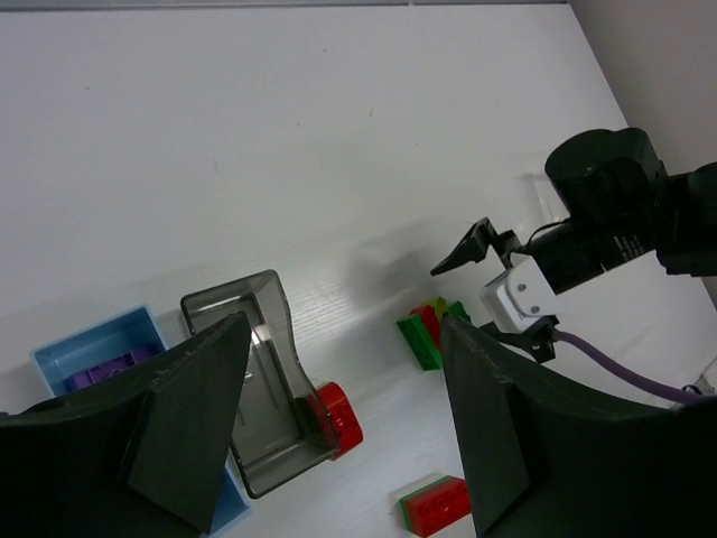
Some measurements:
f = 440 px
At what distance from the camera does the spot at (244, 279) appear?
35.4 cm.
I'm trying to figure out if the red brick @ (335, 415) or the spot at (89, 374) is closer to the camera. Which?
The spot at (89, 374).
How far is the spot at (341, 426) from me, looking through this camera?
38.6 cm.
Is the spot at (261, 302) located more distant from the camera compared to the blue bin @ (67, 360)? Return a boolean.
True
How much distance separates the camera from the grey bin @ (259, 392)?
40.0 cm.
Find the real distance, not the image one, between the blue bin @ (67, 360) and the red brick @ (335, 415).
21.9 cm.
